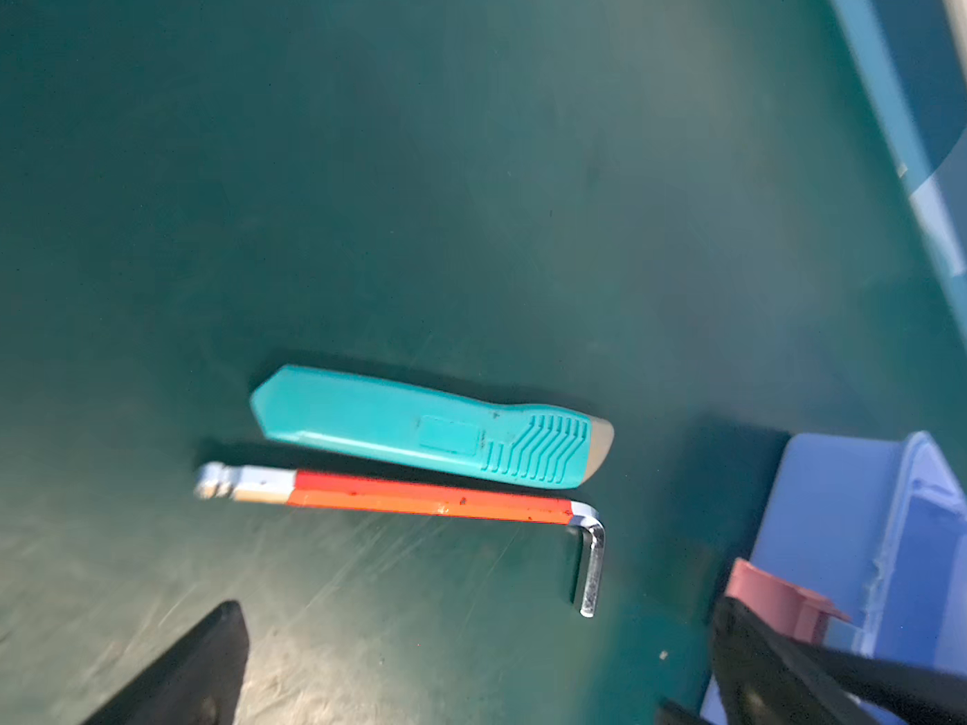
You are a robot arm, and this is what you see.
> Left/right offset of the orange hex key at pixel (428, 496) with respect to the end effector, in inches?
0.7 inches to the left
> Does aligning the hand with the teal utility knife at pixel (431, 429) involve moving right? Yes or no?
no
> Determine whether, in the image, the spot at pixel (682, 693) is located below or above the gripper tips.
below
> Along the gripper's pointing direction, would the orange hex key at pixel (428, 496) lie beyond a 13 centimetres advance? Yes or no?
no
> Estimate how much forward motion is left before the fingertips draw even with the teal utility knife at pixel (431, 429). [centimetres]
~8.6 centimetres
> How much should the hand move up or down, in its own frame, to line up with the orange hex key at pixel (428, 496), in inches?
1.7 inches down
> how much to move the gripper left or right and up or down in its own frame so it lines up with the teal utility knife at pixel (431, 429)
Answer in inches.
0.6 inches to the left, 0.8 inches down
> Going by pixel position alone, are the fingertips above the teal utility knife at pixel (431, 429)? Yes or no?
no
